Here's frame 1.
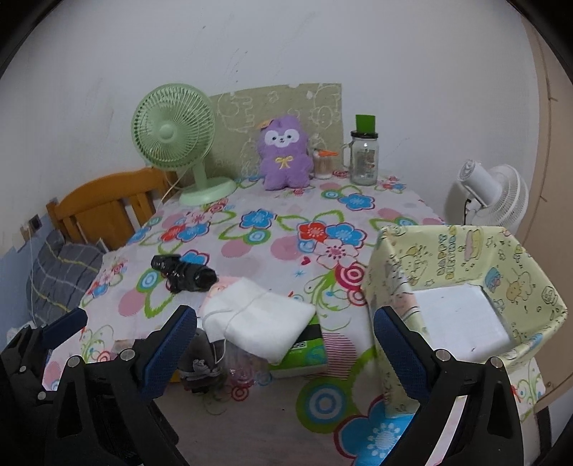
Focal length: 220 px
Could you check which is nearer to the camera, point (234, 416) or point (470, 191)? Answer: point (234, 416)
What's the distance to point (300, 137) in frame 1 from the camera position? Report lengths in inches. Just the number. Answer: 21.1
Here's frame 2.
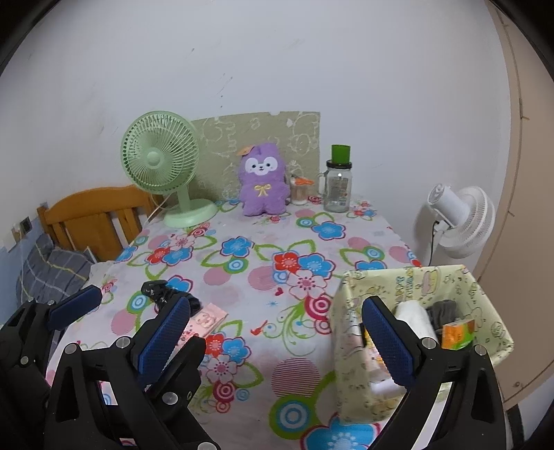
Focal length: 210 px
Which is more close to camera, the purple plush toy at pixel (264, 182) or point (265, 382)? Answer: point (265, 382)
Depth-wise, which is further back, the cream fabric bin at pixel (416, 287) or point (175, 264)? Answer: point (175, 264)
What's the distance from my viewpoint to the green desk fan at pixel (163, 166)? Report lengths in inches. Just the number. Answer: 16.8
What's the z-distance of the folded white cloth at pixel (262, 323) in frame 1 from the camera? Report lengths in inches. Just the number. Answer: 7.2
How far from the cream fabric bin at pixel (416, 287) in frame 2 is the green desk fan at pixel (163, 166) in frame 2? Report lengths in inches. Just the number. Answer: 21.1
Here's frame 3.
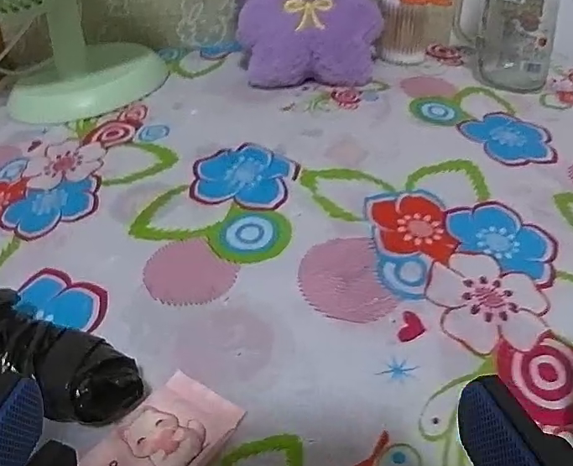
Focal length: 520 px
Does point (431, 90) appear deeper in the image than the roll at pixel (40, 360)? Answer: yes
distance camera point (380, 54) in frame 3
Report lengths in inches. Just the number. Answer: 20.7
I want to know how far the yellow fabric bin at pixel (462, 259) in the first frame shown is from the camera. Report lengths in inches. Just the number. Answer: 7.8
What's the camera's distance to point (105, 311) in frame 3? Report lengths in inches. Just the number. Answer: 10.1
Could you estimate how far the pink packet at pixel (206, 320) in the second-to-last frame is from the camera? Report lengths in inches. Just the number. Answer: 11.1
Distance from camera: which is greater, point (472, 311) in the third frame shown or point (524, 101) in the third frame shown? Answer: point (524, 101) in the third frame shown
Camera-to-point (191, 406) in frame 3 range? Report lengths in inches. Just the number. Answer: 8.1
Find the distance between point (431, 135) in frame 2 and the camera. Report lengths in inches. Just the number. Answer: 22.4
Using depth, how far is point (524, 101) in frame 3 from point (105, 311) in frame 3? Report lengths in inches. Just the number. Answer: 16.3
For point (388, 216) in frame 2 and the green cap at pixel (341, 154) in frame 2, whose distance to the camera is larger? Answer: point (388, 216) in frame 2
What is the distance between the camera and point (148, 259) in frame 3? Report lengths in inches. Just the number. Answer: 11.3
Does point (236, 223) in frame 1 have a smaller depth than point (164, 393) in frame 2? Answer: no
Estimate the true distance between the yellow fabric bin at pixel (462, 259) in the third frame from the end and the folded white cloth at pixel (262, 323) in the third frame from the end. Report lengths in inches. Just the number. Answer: 9.3
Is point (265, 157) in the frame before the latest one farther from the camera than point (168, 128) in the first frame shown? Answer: yes
